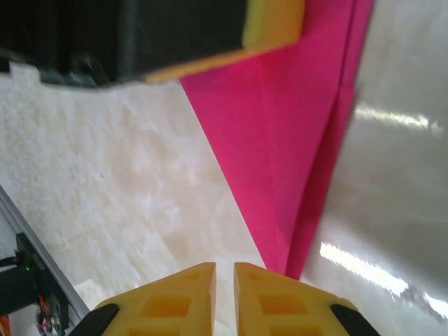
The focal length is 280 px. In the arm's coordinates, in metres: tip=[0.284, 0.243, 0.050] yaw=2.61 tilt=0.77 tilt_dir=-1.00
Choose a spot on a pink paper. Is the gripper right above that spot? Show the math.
Pink paper: pixel (263, 108)
Spot straight below the gripper: (285, 239)
Error right in the picture ≈ -0.011 m
Error up in the picture ≈ 0.058 m
Picture right, in the arm's axes = (cos(yaw), sin(yaw)) = (cos(2.61), sin(2.61)) = (-0.862, 0.507)
Picture up, in the arm's axes = (-sin(yaw), cos(yaw)) = (-0.507, -0.862)
Move = error right × picture right + error up × picture up = -0.011 × (-0.862, 0.507) + 0.058 × (-0.507, -0.862) = (-0.020, -0.056) m
New position = tip + move = (0.284, 0.243) + (-0.020, -0.056) = (0.264, 0.187) m
Distance to move = √((-0.020)² + (-0.056)²) = 0.059 m
Lined up (within 0.02 m)? 0.059 ≥ 0.02, so no
